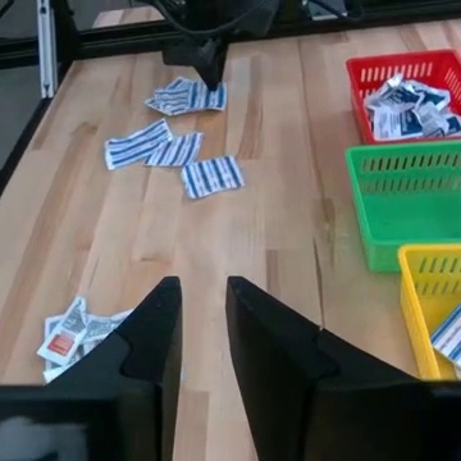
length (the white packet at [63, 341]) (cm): 5.8
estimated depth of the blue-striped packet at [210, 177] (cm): 46.7
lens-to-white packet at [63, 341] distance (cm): 36.1
